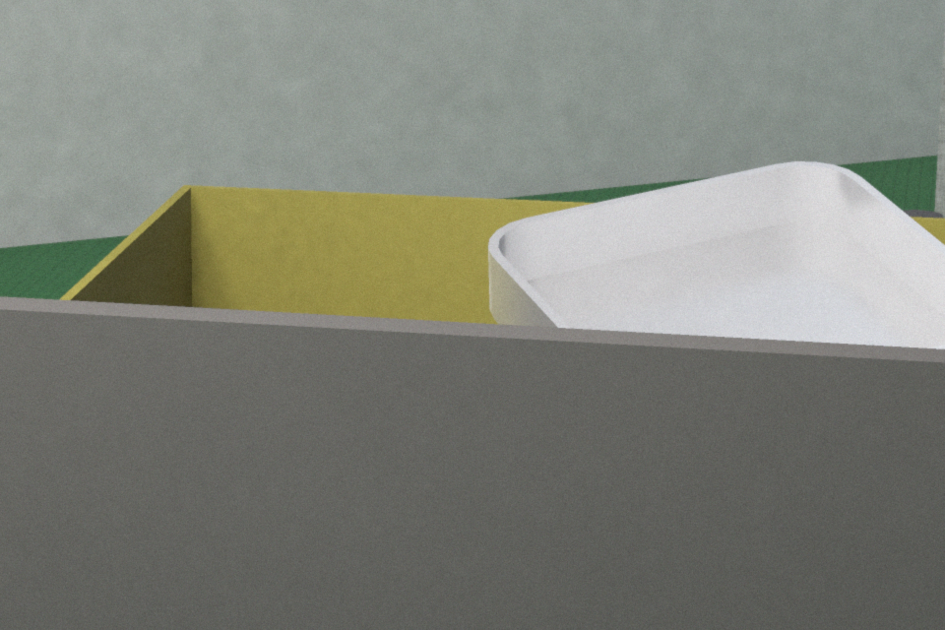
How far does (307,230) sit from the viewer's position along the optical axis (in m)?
1.892

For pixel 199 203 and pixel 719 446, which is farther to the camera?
pixel 199 203

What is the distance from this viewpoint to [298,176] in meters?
5.356

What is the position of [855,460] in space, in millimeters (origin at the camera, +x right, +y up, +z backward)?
(152, -57, -1206)

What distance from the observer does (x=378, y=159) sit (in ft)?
17.779

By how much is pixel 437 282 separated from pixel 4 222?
10.926ft

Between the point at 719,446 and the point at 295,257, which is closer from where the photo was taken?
the point at 719,446

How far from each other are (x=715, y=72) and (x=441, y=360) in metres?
4.520

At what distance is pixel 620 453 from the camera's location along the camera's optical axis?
48.09 inches

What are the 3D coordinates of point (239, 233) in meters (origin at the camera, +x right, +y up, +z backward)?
(-0.145, 0.051, -1.899)

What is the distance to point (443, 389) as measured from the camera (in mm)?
1227

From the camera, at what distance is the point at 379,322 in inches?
48.74

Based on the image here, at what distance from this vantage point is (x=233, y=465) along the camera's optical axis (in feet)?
4.102

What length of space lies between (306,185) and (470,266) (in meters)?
3.501

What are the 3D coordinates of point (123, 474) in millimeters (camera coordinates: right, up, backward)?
(-144, -66, -1259)

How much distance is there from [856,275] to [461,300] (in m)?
0.280

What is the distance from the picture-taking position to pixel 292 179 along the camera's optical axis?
17.558ft

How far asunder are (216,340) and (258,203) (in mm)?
660

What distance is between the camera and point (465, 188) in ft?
18.085

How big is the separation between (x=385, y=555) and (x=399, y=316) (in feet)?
2.152

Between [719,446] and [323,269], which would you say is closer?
[719,446]
